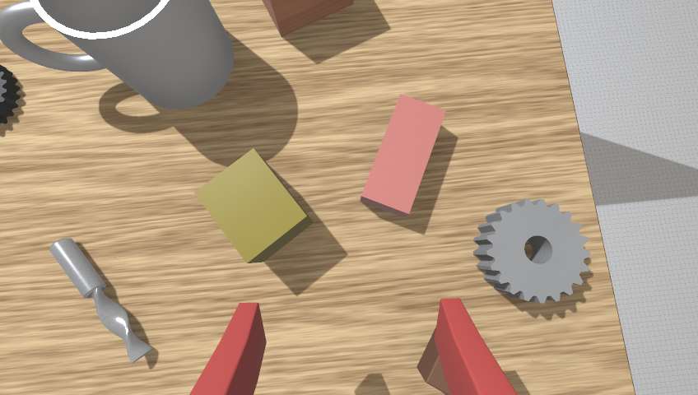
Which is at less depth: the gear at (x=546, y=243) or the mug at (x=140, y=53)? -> The mug is nearer.
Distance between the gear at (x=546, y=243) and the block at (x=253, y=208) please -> About 16.2 cm apart.
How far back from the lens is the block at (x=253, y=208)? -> Its depth is about 18.2 cm.
